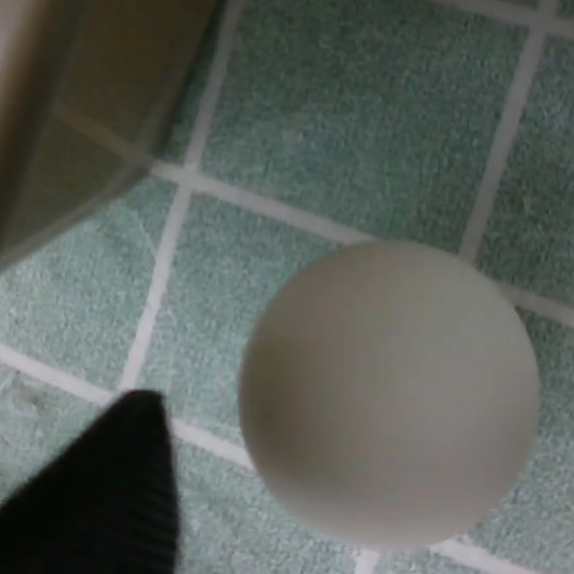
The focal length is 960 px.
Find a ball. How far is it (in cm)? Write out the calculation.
Pixel: (388, 370)
Opposite edges: (239, 395), (538, 395)
Apparent span = 538 − 239 = 299 px
Physical span ≈ 3.9 cm
Distance from the camera = focal length × physical span ÷ apparent span = 960 × 3.9 ÷ 299 = 12.5 cm
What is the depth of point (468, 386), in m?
0.119
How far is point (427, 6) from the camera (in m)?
0.149
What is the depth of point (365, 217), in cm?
15.2
